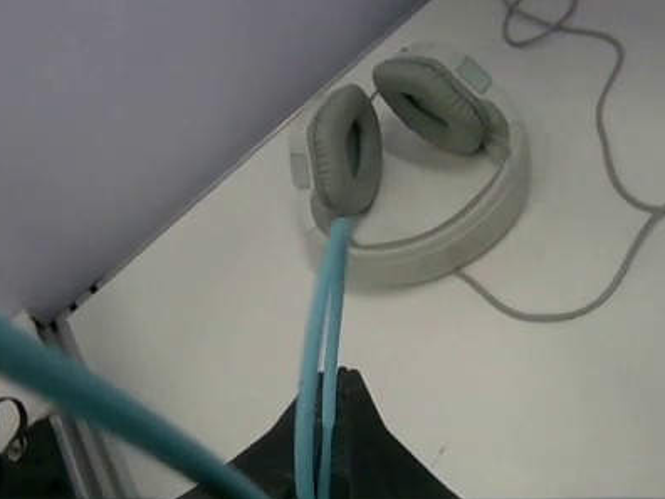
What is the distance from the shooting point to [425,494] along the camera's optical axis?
0.08m

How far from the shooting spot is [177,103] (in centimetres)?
74.1

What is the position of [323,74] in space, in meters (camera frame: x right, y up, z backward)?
(-0.010, 0.207, -0.811)

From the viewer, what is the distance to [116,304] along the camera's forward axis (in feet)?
2.22

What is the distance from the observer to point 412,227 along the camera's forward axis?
534mm

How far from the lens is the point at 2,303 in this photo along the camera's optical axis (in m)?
0.73

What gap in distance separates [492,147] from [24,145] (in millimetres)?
463

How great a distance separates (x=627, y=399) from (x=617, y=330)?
47mm

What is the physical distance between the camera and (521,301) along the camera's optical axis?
1.436 ft

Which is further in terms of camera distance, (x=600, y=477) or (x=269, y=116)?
(x=269, y=116)

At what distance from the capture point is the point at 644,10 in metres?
0.57

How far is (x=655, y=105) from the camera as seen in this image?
49.3cm

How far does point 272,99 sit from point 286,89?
20 mm

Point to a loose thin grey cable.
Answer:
(627, 177)

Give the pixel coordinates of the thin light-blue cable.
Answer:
(321, 320)

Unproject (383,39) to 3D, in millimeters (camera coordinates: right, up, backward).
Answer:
(60, 243, -790)

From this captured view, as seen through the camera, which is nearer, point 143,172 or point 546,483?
point 546,483

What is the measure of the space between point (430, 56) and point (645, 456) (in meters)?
0.32

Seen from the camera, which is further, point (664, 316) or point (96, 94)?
point (96, 94)
